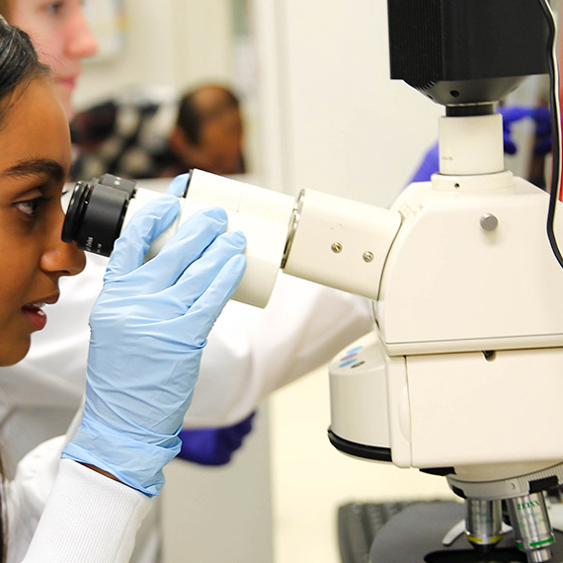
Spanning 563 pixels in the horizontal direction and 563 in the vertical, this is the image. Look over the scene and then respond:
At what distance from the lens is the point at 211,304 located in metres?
0.80

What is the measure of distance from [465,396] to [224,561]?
1.99 metres

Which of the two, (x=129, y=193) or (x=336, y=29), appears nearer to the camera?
(x=129, y=193)

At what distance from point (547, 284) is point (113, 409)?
331 mm

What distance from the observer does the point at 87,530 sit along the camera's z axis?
0.76m

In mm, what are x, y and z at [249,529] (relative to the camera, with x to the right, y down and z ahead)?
(-78, 605, 2593)

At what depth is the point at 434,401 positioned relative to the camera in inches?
28.7

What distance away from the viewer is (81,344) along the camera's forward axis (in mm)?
1276

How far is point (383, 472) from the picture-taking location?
4.90 ft

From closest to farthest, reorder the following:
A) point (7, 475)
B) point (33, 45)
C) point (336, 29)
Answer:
point (33, 45) → point (7, 475) → point (336, 29)

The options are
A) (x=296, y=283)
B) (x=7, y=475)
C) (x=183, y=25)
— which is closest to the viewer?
(x=7, y=475)

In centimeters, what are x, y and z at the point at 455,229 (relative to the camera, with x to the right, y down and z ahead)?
(12, -3, 72)

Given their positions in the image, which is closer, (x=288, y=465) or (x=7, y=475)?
(x=7, y=475)

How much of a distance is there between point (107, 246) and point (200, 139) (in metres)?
3.13

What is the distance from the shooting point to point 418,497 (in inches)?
54.6

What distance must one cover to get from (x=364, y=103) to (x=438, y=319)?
1.30 m

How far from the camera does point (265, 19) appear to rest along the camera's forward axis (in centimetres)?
203

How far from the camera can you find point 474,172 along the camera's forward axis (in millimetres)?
760

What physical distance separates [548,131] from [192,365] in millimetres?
659

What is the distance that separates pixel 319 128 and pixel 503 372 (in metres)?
1.31

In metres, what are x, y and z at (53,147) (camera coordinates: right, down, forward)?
(-0.19, -0.11, 0.89)

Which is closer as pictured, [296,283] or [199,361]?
[199,361]

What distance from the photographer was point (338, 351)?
55.2 inches
